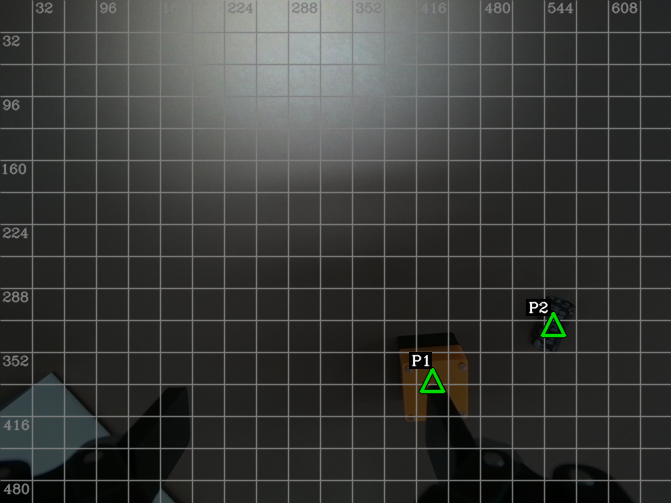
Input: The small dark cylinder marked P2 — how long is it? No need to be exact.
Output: 7 centimeters
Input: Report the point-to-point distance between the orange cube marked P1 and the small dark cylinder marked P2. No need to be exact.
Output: 16 centimeters
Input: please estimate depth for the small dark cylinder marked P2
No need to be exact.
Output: 47 centimeters
